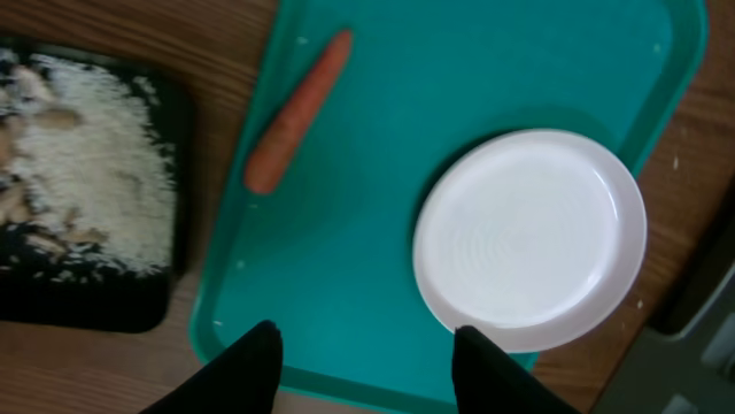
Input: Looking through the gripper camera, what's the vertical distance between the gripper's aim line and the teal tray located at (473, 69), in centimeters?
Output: 4.3 centimetres up
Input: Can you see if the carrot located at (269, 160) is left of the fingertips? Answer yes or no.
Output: Yes
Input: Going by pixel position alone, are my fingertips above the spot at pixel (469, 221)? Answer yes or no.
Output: No
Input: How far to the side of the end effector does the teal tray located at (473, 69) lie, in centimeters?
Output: 7.9 centimetres right
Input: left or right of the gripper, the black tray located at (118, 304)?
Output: Left
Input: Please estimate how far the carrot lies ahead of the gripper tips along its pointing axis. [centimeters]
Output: ~17.2 centimetres
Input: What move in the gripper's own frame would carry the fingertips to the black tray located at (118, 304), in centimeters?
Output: 19.7 centimetres left; 12.4 centimetres down; 15.7 centimetres forward
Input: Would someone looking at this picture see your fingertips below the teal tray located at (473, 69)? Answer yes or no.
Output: Yes
